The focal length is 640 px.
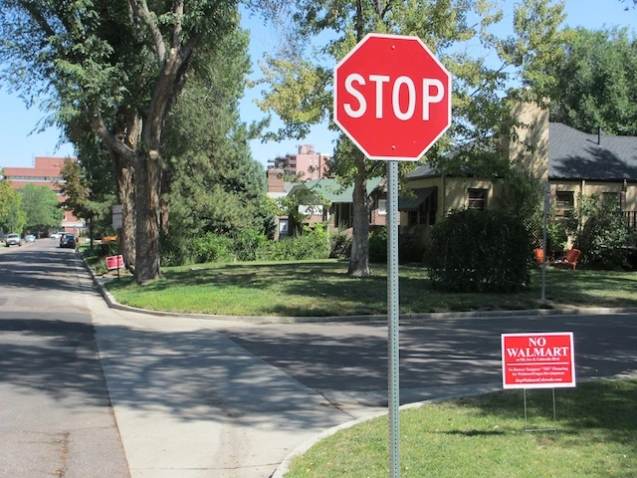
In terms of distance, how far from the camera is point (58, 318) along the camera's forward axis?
600 inches

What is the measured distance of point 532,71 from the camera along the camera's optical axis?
21.2 m

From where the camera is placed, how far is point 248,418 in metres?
6.95

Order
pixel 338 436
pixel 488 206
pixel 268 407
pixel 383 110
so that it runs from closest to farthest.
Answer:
pixel 383 110, pixel 338 436, pixel 268 407, pixel 488 206

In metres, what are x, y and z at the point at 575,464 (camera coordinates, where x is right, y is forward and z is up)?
(2.02, 4.99, -1.77)

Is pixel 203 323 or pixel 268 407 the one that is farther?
pixel 203 323

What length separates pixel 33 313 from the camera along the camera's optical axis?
15.9 metres

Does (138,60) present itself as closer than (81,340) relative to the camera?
No

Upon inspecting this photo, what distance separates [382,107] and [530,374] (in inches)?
135

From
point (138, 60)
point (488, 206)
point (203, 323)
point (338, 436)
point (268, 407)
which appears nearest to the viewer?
point (338, 436)

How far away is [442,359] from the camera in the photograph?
33.0 ft

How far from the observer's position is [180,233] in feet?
121

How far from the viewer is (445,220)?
1900 cm

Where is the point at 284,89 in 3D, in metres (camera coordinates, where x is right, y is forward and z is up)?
(-1.05, 19.55, 4.59)

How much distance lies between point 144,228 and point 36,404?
51.3 ft

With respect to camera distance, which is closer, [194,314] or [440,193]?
[194,314]

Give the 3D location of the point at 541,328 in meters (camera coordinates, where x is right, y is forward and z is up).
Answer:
(4.75, 13.55, -1.89)

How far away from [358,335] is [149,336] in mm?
4213

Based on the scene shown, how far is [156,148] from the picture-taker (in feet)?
73.1

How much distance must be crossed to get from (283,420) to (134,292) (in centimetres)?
1427

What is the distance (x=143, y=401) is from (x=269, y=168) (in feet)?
179

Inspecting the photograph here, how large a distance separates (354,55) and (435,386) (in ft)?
18.6

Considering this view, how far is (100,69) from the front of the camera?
20.6 m
